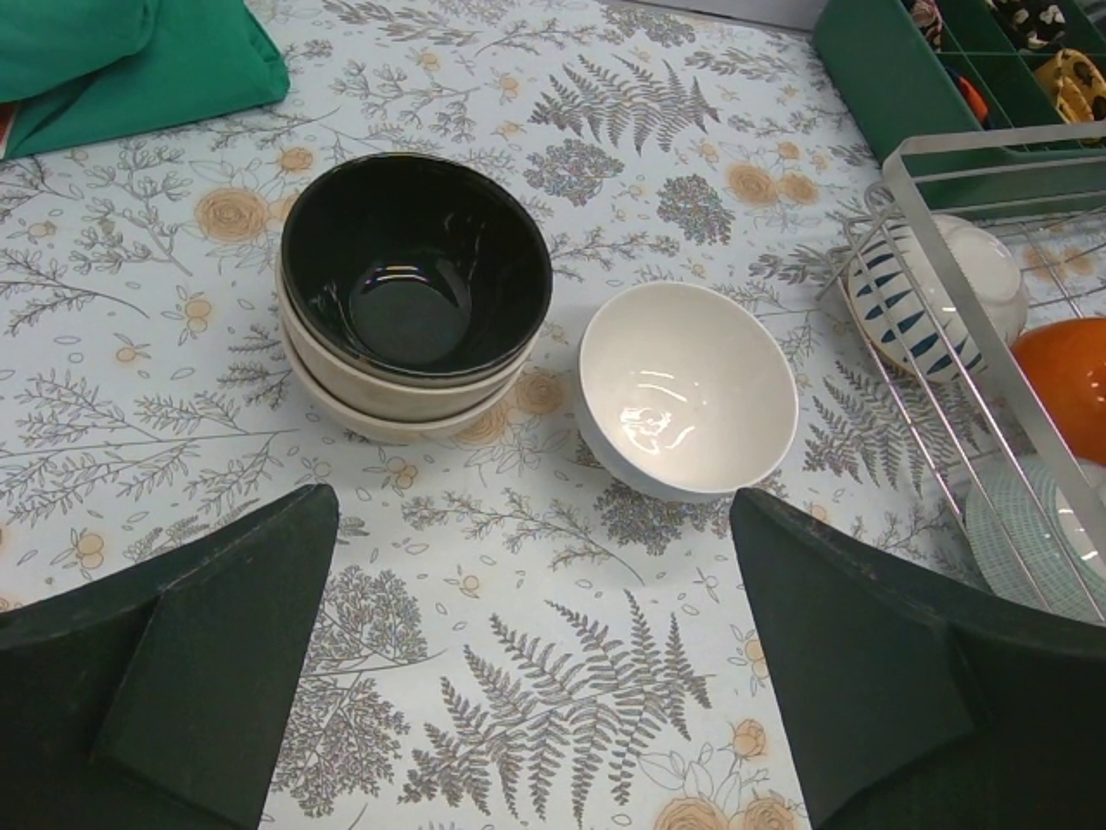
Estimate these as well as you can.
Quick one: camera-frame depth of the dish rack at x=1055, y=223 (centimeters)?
about 57.0 centimeters
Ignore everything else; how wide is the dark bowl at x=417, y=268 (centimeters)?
about 11.0 centimeters
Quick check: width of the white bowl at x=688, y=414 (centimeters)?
about 11.1 centimeters
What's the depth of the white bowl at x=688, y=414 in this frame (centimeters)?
about 37.7 centimeters
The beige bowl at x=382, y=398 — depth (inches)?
about 10.8 inches
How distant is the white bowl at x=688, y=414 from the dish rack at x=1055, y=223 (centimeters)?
about 43.7 centimeters
